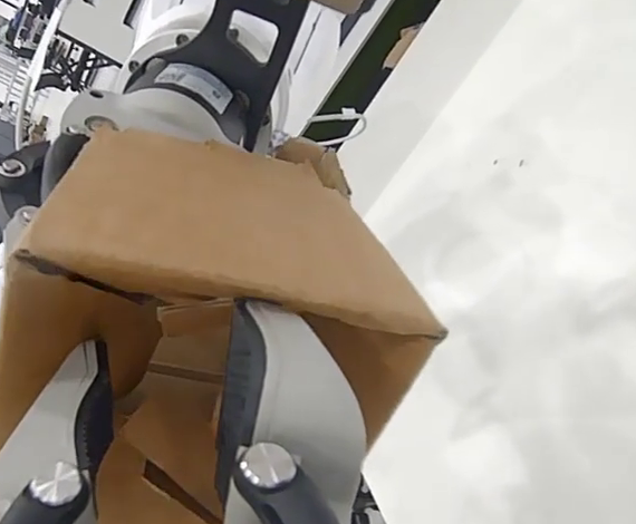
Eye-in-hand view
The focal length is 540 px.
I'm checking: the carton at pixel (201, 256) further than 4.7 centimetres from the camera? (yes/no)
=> Yes.
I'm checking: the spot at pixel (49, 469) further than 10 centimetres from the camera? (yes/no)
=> No.
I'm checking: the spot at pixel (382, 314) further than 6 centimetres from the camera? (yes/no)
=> Yes.
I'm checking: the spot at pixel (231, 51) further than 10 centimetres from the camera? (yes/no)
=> Yes.
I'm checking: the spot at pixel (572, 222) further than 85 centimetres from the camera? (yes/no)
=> No.
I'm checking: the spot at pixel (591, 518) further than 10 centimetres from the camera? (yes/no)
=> Yes.
